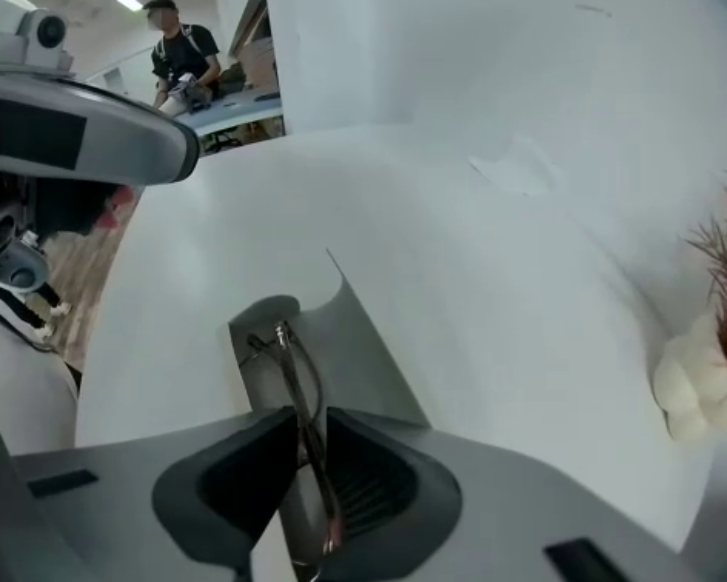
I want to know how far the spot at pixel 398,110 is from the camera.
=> 522 mm
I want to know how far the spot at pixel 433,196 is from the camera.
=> 281 mm
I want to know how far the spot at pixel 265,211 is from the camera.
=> 244 mm
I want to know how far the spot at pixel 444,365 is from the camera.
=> 153 mm
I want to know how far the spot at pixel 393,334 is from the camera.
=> 163 mm
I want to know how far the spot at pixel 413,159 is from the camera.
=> 350 mm
